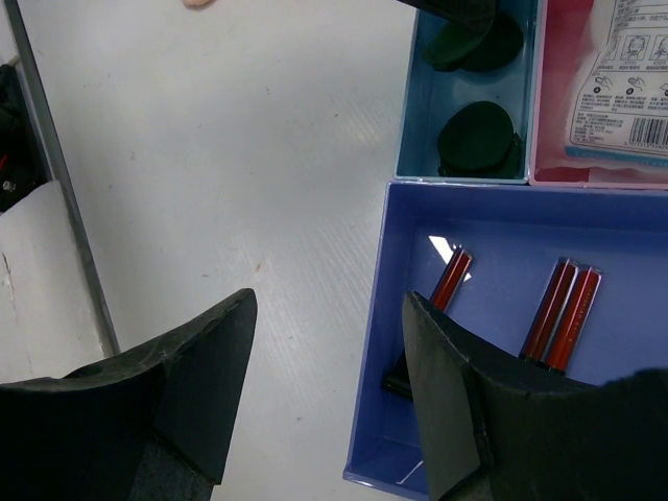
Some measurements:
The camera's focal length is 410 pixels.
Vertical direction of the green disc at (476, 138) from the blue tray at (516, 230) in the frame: up
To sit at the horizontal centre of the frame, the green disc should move left.
